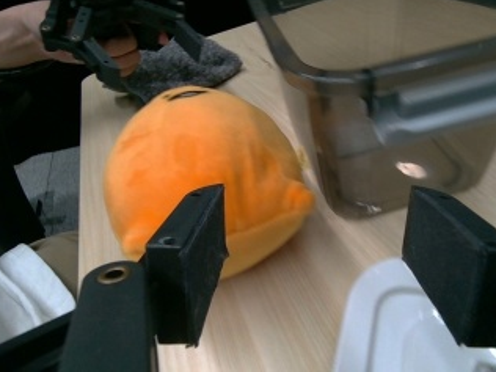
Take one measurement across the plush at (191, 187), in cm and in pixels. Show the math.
Real span ≈ 11.7 cm
Edge pixels: (112, 227), (286, 140)
Span in pixels = √((286 − 112)² + (227 − 140)²) = 195 px
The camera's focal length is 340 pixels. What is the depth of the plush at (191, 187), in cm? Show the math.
Depth = focal length × real span / span in pixels = 340 × 11.7 / 195 = 20.4 cm
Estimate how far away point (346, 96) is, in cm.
16.5
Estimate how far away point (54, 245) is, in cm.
38.9
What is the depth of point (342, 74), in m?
0.16
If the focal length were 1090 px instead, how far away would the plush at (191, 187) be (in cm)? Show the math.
Depth = focal length × real span / span in pixels = 1090 × 11.7 / 195 = 65.4 cm
